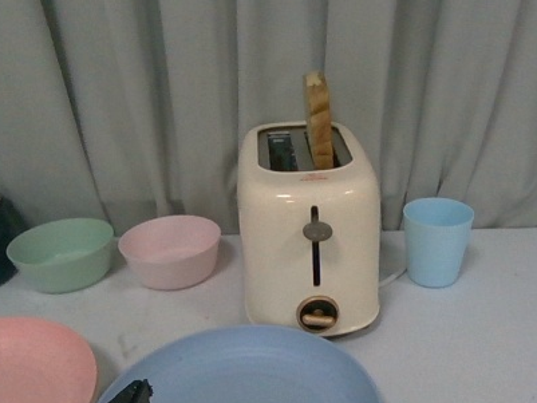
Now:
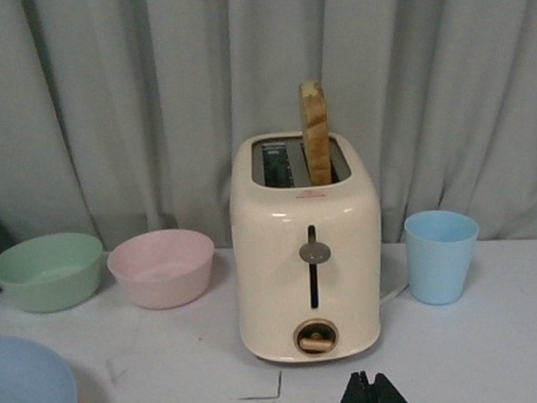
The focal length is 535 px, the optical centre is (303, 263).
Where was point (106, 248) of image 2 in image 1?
[117, 232]
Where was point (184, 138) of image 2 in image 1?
[192, 127]
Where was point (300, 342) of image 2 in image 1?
[303, 317]
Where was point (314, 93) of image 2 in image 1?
[317, 82]
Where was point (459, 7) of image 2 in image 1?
[457, 2]
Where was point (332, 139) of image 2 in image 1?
[335, 128]
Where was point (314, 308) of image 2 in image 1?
[316, 286]
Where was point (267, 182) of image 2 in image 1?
[272, 167]
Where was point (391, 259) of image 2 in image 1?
[391, 245]
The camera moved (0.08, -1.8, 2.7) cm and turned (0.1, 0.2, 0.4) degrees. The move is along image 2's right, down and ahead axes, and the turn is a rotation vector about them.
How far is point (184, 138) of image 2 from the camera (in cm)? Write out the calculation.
Same point in image 1: (192, 127)
Lens distortion: small
Without the rotation = (192, 127) rotated by (-0.1, -0.2, -0.4) degrees = (189, 129)
Shift in y = 129 - 138 = -9 px, too small to triangulate
Estimated depth ~ 62.2 cm
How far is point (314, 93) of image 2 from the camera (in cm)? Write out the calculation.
Same point in image 1: (317, 82)
Lens distortion: small
Without the rotation = (317, 82) rotated by (-0.1, -0.2, -0.4) degrees = (314, 83)
Shift in y = 83 - 93 = -10 px
Pixels from centre = 83 - 263 = -180 px
Depth = (focal length * move down - pixels from centre * move ahead) / shift = (535 * (-1.8) - (-180) * 2.7) / (-10) = (-963 - (-486)) / (-10) = -477 / (-10) = 47.7 cm
